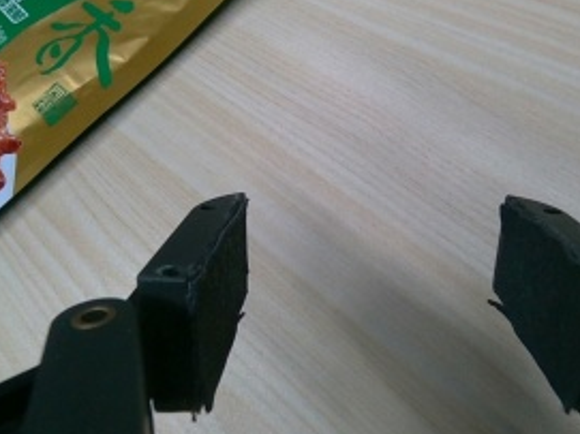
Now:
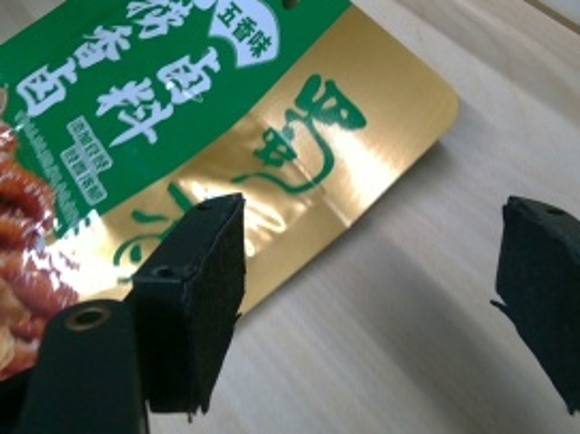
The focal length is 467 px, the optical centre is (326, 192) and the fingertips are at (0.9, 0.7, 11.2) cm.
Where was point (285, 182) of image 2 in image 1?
out of view
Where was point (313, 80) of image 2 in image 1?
out of view
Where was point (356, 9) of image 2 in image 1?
out of view
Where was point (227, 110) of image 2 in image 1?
out of view
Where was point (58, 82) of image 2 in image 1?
out of view
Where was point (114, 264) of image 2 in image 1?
[37, 61]
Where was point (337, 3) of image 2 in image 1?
out of view
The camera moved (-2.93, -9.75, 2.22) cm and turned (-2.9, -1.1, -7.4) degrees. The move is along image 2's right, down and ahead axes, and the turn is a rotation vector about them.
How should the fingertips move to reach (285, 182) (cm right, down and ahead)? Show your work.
Match in image 1: out of view, so can't triangulate
Depth: about 15.8 cm
Right of the camera = (x - centre x) * depth / focal length = (285 - 326) * 15.8 / 467 = -1.4 cm
Down from the camera = (y - centre y) * depth / focal length = (182 - 192) * 15.8 / 467 = -0.3 cm
From the fingertips = (right, down, depth) - fingertips = (-1.4, -0.3, 15.8) - (0.9, 0.7, 11.2) = (-2.3, -1.0, 4.6) cm
Would the fingertips close on that exact spot? no
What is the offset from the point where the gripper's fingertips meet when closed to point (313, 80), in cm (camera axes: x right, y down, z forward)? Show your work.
Match in image 1: out of view, so can't triangulate
Depth: about 16.6 cm
Right of the camera = (x - centre x) * depth / focal length = (313 - 326) * 16.6 / 467 = -0.5 cm
Down from the camera = (y - centre y) * depth / focal length = (80 - 192) * 16.6 / 467 = -4.0 cm
From the fingertips = (right, down, depth) - fingertips = (-0.5, -4.0, 16.6) - (0.9, 0.7, 11.2) = (-1.4, -4.7, 5.4) cm
Would the fingertips close on that exact spot? no
